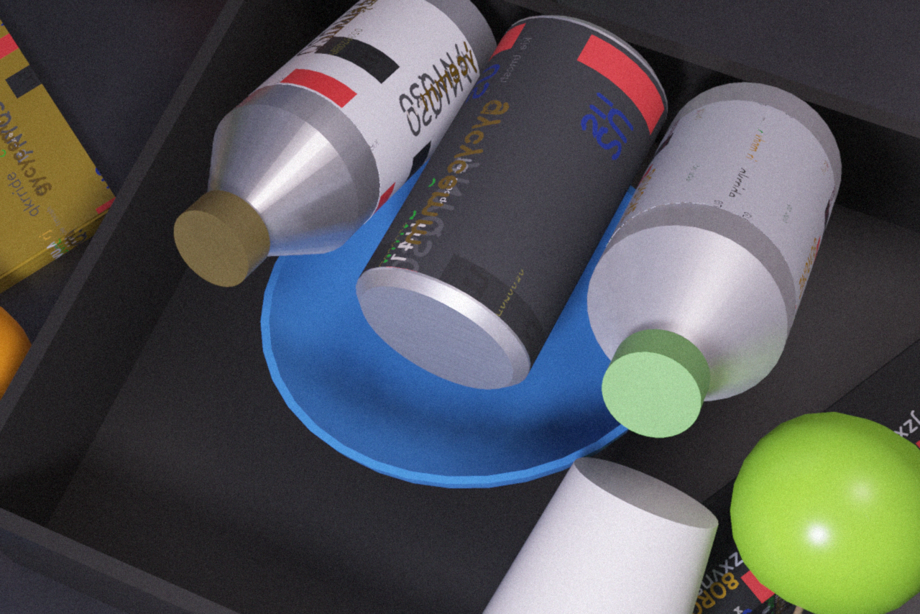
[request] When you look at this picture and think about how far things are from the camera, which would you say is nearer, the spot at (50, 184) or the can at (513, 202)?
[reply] can at (513, 202)
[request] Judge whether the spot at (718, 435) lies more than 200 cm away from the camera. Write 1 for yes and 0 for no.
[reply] 0
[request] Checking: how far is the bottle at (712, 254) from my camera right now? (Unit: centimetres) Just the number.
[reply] 60.0
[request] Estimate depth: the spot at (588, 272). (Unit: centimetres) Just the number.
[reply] 74.0
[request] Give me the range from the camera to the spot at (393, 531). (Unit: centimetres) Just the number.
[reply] 73.8
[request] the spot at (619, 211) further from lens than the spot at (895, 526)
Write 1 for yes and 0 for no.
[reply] 1
